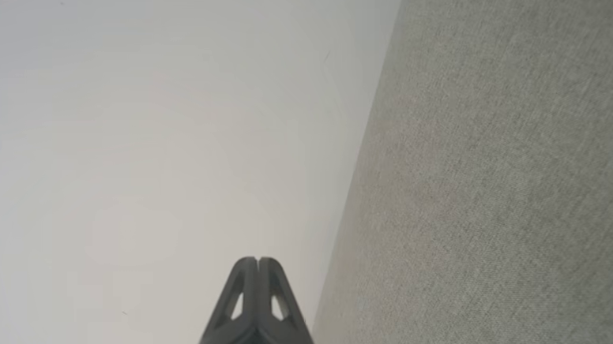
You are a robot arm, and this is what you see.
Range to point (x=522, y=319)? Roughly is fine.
0.17 meters

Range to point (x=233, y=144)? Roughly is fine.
0.54 meters

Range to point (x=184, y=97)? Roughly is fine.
0.52 meters

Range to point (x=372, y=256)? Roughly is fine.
0.34 meters

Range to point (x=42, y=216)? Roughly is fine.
0.54 meters

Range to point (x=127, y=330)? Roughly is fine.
0.62 meters

